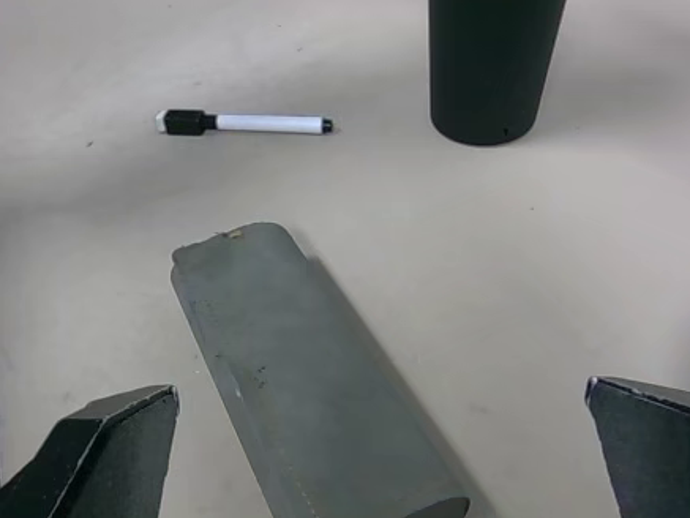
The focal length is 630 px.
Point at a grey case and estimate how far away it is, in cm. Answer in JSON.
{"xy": [359, 487], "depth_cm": 19.3}
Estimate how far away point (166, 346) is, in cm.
28.2
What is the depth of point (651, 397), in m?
0.087
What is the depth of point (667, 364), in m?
0.240
